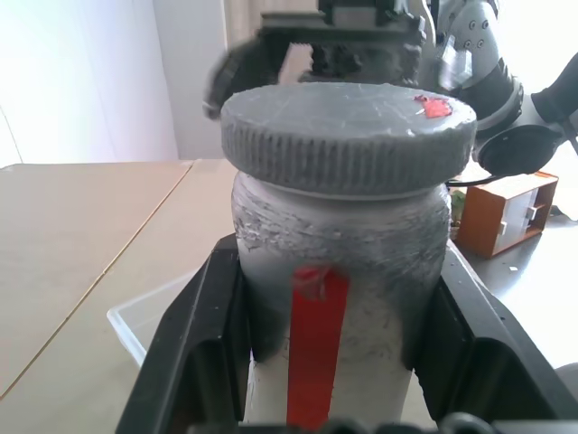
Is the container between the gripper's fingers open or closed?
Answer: Closed
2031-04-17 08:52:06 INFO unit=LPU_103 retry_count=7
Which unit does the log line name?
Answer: The log line names unit LPU_103.
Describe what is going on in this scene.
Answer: A dark gripper holds a whitish jar with a grey ridged lid and a red strip on its side. Behind it are a pale tabletop, parts of a robot arm, and a small orange-brown cabinet with light doors. The background is bright, with pale walls.
Please tell me the depth of the point at [53, 358] as seen from the camera. Measure in centimeters. Tell me briefly.
Answer: 27.6 centimetres.
Tell me which of the point at [405, 69] and the jar at pixel [339, 272] is more distant from the lens. Answer in a sentence.
Answer: The point at [405, 69] sits farther back.
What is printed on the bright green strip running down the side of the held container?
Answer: The strip is red, not green, and no print can be seen on it.
In this picture, how far from the camera is the point at [338, 389], in centimeters? Answer in a sentence.
Answer: I'd estimate 7.3 centimetres.
